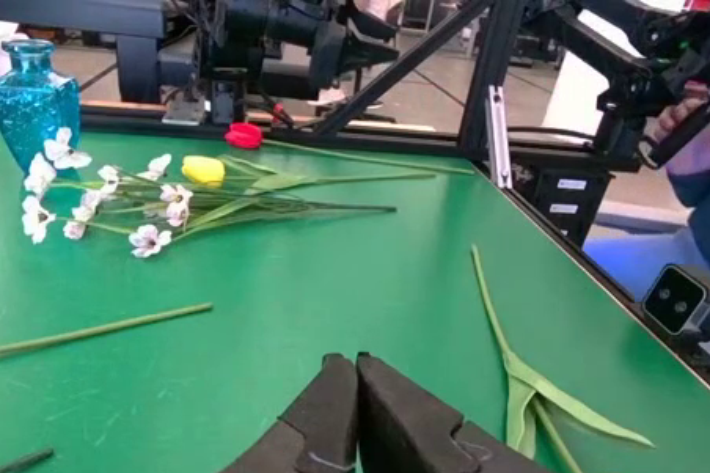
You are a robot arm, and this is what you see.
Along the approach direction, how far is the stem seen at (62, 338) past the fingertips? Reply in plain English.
The fingertips would draw level with the stem seen at (62, 338) after a forward move of 0.191 meters.

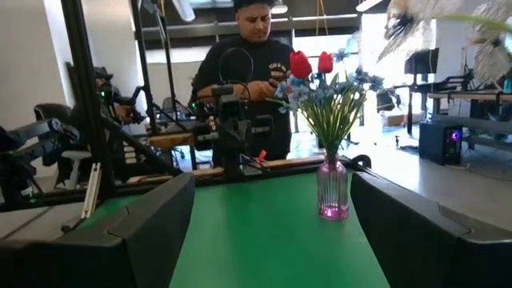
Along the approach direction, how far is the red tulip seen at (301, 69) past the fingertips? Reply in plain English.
The fingertips would draw level with the red tulip seen at (301, 69) after a forward move of 0.375 meters.

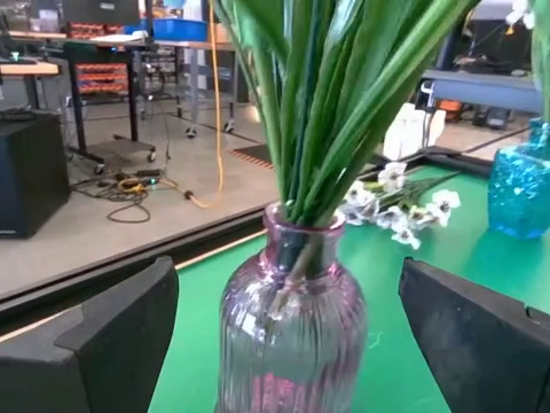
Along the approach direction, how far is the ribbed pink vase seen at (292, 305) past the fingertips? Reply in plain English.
The fingertips would draw level with the ribbed pink vase seen at (292, 305) after a forward move of 0.012 meters.

